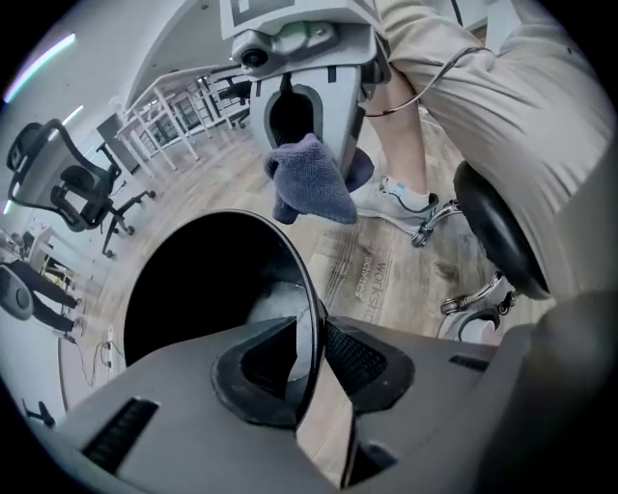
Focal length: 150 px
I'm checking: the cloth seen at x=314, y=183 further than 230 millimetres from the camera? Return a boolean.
False
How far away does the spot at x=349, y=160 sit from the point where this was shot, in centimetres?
10
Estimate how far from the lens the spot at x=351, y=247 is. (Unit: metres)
0.37
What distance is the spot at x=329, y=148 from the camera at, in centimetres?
9
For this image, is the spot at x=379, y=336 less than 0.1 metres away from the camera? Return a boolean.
True
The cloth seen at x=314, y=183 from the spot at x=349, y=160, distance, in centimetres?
4
